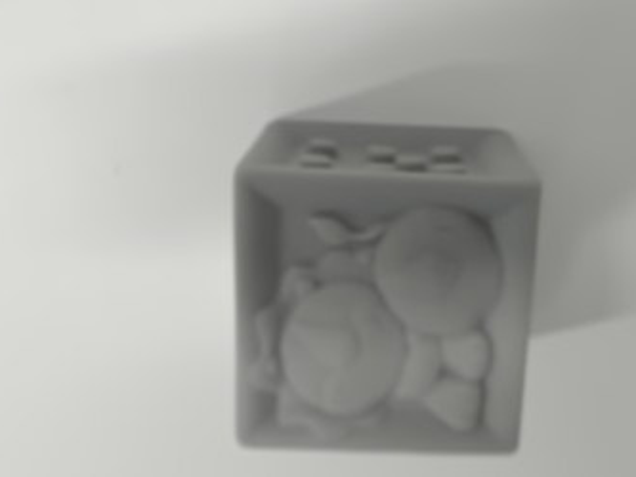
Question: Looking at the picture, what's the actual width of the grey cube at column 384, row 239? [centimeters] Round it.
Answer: 5

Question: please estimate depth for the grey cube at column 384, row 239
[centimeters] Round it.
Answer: 18

